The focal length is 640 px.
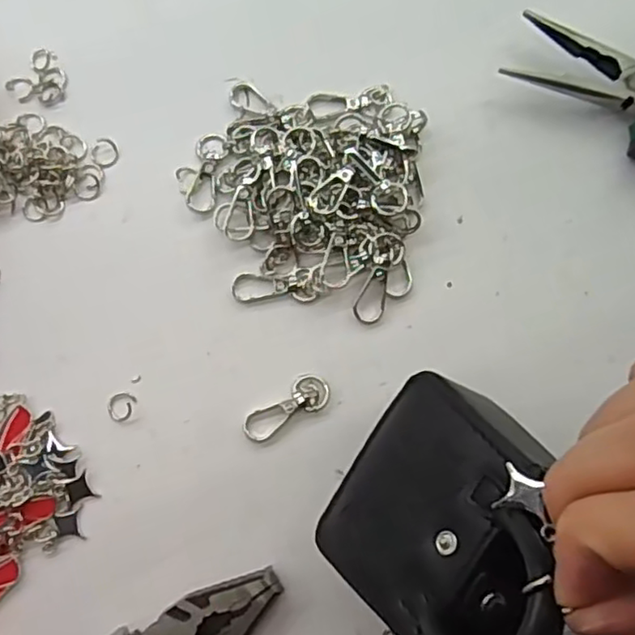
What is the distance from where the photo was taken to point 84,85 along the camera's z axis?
298 mm

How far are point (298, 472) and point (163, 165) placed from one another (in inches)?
5.98

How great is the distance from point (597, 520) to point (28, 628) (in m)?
0.221

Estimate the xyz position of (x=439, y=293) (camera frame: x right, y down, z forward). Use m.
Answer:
(0.053, -0.011, 0.290)

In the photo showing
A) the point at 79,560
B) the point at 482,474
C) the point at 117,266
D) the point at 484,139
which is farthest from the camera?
the point at 484,139

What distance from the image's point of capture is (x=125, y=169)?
0.953ft

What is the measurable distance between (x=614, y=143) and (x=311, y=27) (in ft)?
0.496

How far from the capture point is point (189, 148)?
29.4 cm

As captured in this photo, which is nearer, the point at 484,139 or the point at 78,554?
the point at 78,554

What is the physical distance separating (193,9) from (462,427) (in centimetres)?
24.0

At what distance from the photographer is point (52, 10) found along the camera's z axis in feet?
1.001

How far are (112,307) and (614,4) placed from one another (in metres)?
0.288

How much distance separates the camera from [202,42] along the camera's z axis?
30.8cm

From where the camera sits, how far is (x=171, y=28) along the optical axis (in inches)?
12.18

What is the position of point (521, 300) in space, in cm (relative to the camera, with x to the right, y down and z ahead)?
(8.9, -0.8, 29.3)

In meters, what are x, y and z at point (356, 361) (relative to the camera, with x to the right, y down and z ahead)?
(0.016, 0.019, 0.281)

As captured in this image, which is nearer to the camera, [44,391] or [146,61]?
[44,391]

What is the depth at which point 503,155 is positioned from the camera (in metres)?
0.308

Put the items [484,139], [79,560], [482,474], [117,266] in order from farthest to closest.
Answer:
[484,139] → [117,266] → [79,560] → [482,474]

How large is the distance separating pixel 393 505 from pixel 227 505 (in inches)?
3.16

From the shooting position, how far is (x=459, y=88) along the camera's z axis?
1.039 feet

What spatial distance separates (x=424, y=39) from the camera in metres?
0.319

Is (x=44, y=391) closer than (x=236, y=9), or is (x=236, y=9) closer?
(x=44, y=391)
